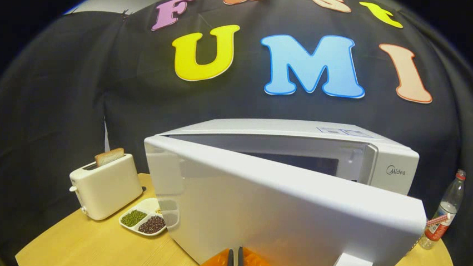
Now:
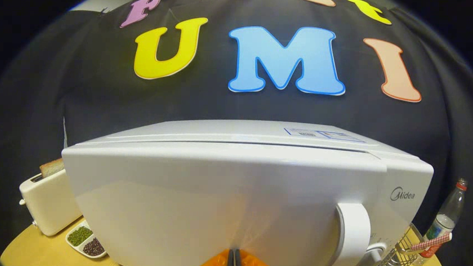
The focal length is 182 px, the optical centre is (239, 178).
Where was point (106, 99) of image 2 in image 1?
[148, 99]
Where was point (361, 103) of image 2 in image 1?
[378, 104]
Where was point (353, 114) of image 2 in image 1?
[372, 114]
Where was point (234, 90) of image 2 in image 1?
[269, 93]
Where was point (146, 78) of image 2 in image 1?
[188, 80]
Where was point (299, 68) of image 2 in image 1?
[324, 74]
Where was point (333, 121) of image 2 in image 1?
[355, 121]
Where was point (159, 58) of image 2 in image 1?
[198, 61]
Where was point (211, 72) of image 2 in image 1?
[247, 76]
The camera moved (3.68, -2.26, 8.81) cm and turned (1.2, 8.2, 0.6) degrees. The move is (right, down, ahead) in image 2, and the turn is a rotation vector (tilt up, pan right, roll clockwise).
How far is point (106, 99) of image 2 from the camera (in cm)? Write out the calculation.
Match in image 1: (148, 99)
Lens distortion: too large to triangulate
Depth ≈ 52.0 cm
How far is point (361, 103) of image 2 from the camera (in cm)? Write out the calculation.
Match in image 1: (378, 104)
Lens distortion: too large to triangulate
Depth ≈ 39.5 cm
